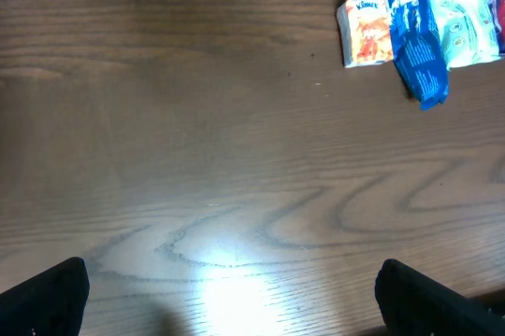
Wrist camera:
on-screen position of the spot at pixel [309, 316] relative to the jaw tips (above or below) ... below
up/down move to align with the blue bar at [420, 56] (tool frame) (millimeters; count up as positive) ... 34
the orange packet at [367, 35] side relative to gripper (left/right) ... right
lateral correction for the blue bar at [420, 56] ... right
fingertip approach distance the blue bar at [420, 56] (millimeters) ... 324
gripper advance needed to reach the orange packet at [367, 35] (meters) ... 0.32
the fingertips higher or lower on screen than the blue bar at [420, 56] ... lower
